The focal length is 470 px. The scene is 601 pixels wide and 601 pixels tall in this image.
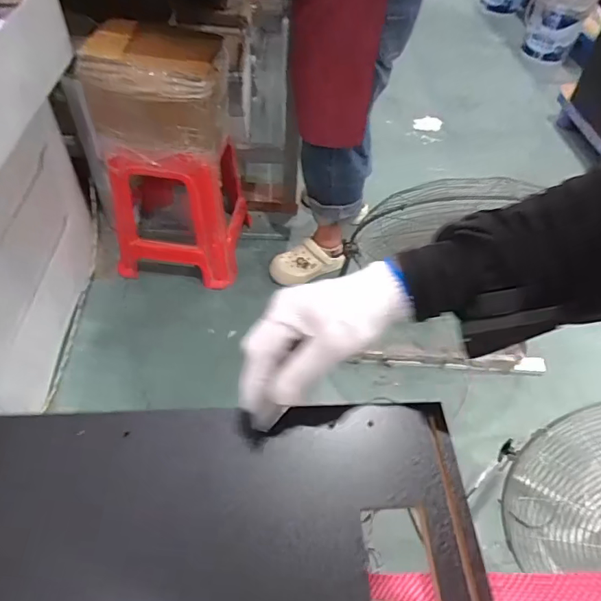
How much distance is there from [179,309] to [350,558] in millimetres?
1121

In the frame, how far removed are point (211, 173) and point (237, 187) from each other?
0.40m

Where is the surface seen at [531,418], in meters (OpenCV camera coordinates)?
(0.580, 0.296, 1.167)

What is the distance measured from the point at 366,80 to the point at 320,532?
4.288 ft

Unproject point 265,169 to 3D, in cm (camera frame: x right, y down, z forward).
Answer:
(-12.8, -47.3, 172.6)

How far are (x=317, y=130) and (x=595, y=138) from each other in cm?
139.6

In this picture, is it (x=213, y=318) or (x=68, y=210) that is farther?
(x=213, y=318)

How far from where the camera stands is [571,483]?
899 mm

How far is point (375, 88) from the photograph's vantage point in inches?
44.90

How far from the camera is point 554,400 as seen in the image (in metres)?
1.16

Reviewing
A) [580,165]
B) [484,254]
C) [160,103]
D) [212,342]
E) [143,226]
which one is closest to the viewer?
[484,254]

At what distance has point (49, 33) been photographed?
3.017 ft

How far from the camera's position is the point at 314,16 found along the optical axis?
101.2cm

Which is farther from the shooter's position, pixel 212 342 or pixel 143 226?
pixel 143 226

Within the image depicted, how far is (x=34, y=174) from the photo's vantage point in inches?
43.40

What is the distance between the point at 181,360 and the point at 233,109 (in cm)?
109.9

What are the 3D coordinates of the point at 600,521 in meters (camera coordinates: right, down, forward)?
(0.560, 0.413, 0.859)

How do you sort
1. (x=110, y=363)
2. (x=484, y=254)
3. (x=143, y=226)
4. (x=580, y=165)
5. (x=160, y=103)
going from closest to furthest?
(x=484, y=254)
(x=160, y=103)
(x=110, y=363)
(x=143, y=226)
(x=580, y=165)

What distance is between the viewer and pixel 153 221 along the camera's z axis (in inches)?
61.65

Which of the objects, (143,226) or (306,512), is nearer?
(306,512)

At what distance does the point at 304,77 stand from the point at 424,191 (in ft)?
1.80

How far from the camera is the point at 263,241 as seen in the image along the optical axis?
5.266 feet

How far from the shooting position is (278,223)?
5.442 ft
